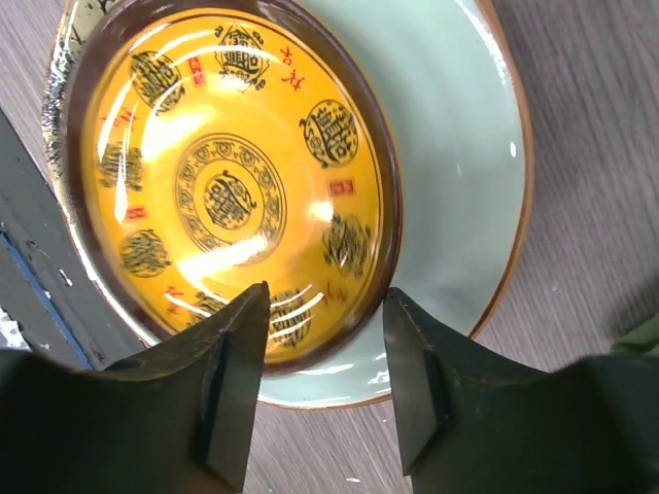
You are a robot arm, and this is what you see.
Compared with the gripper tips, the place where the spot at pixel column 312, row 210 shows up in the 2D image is higher.
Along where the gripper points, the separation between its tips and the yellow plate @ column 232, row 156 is 4.8 centimetres.
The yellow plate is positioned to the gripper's left.
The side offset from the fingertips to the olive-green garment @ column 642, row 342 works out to 11.8 centimetres to the right.
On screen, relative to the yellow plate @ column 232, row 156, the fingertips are lower.
